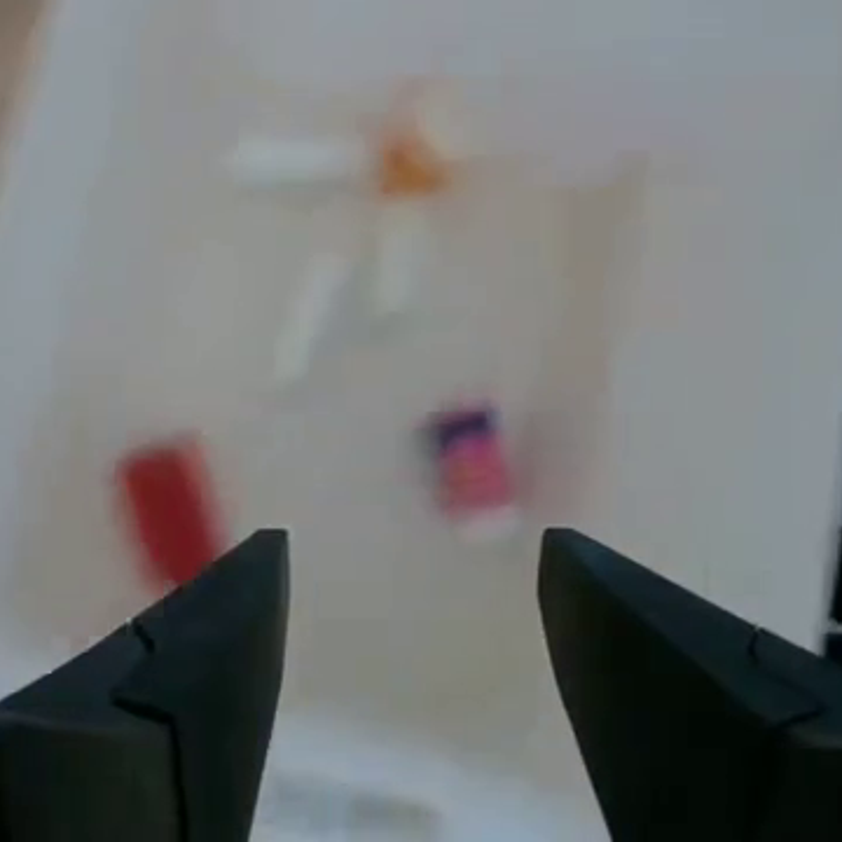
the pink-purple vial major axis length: 3 inches
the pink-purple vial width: 2 inches
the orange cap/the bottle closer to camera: the bottle
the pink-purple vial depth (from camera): 19 inches
